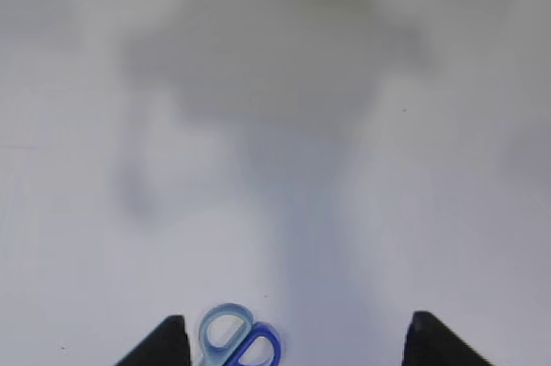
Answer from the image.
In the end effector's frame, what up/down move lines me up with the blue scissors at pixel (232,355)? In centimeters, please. down 12.4 centimeters
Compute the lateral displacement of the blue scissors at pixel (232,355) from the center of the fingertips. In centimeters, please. left 3.6 centimeters
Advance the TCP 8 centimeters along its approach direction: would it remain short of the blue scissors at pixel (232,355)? yes
